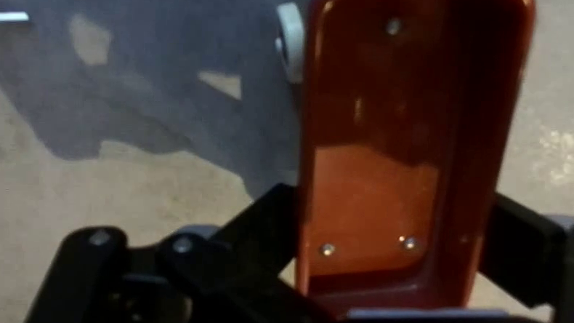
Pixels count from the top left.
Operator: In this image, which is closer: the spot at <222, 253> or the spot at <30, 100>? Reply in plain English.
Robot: The closer one is the spot at <222, 253>.
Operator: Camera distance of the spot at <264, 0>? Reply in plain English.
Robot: Approximately 5.7 in.
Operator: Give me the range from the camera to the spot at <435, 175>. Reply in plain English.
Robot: Looks like 6.0 in.
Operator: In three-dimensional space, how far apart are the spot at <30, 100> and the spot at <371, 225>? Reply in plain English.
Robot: Around 4.1 in.
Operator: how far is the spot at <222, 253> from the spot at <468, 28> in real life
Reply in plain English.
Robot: They're about 3.2 in apart.
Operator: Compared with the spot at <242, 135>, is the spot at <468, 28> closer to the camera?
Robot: yes
